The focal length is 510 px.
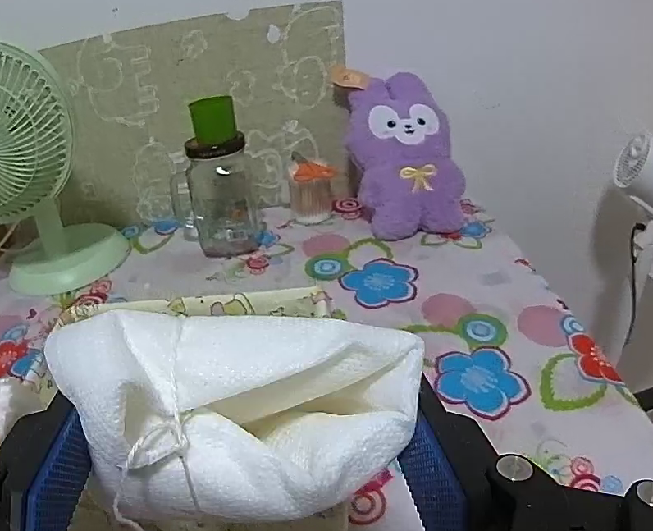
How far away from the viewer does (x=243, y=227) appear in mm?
601

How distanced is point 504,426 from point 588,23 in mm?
650

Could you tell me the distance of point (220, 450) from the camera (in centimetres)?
9.0

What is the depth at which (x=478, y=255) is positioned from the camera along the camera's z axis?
1.861 ft

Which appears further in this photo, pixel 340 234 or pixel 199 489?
pixel 340 234

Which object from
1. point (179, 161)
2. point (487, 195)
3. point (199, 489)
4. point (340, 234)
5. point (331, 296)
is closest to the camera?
point (199, 489)

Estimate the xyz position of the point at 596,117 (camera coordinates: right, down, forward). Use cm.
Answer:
(46.4, -23.5, 73.8)

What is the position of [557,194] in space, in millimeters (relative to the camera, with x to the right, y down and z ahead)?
(398, -114, 794)

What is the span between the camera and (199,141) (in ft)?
1.819

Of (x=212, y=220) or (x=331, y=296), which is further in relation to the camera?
(x=212, y=220)

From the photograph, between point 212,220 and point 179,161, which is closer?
point 212,220

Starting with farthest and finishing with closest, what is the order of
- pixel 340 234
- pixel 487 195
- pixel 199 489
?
pixel 487 195 → pixel 340 234 → pixel 199 489

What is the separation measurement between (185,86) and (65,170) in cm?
22.7

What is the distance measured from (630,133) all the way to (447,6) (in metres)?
0.414

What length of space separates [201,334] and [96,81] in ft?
2.118

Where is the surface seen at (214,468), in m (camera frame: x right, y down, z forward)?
(-0.020, 0.039, 0.090)

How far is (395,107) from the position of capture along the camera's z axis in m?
0.622

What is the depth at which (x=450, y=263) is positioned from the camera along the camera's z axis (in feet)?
1.838

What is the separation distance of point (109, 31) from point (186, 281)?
1.173ft

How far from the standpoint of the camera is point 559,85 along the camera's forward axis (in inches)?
27.75

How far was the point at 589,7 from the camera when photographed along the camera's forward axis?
0.647m

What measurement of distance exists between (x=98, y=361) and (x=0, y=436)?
0.153 ft

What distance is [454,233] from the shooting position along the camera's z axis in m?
0.617
